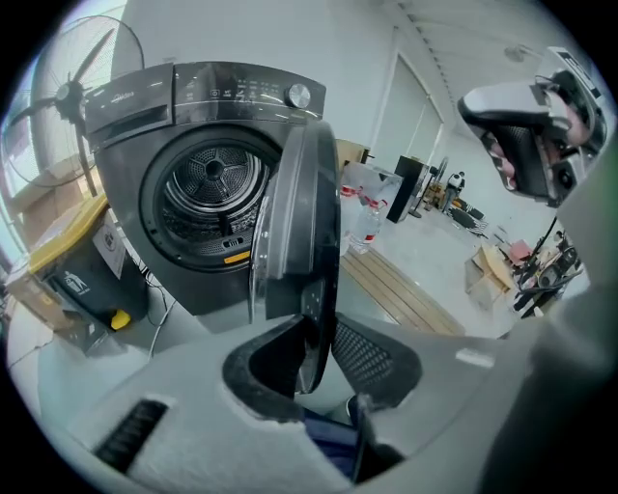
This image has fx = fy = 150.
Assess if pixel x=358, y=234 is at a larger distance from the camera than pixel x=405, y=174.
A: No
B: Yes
A
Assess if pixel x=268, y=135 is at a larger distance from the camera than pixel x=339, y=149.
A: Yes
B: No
B
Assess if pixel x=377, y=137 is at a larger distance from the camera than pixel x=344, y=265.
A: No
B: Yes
B
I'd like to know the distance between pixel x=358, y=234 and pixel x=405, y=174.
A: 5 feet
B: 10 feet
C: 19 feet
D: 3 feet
A
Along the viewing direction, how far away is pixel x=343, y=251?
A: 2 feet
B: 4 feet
B
